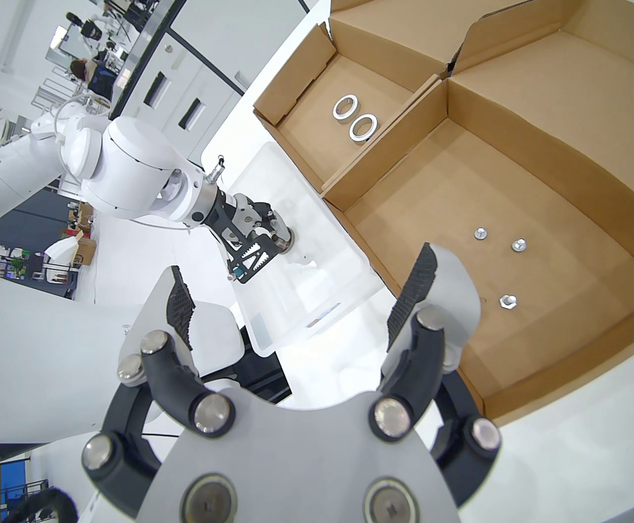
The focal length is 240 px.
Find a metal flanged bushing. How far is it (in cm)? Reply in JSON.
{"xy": [373, 120], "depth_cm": 38.9}
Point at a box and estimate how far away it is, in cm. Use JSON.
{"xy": [86, 247], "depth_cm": 360.3}
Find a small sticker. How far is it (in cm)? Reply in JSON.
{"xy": [338, 304], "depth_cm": 32.9}
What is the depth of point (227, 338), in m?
0.51
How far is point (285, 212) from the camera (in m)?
0.48
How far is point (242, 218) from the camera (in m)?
0.36
